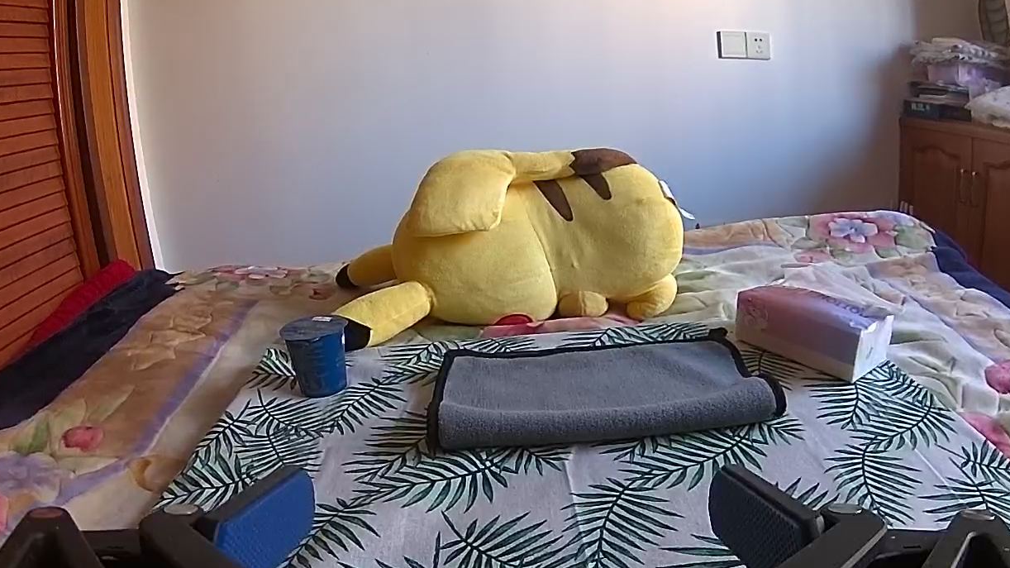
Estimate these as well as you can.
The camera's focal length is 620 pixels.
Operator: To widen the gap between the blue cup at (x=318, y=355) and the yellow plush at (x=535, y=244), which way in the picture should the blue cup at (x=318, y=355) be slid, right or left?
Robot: Left
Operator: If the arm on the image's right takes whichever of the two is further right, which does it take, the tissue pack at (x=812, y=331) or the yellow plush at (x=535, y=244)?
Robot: The tissue pack
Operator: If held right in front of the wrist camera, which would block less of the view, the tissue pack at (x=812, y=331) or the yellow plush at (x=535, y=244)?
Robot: The tissue pack
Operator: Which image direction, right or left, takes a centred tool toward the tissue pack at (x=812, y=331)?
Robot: Right
